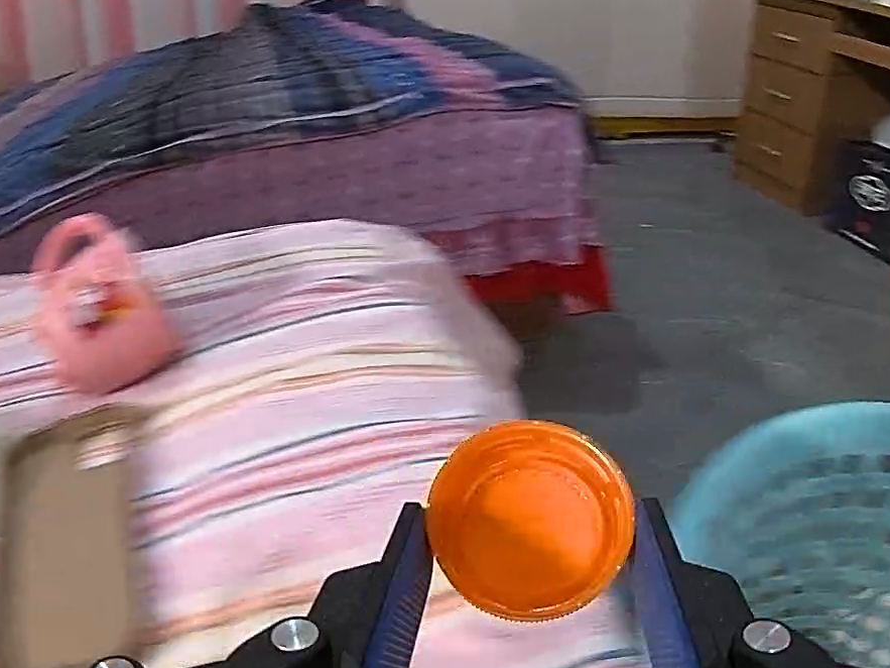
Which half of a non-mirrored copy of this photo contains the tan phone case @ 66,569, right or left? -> left
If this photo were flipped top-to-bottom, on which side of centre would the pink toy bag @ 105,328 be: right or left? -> left
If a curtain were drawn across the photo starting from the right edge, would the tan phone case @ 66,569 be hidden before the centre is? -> no
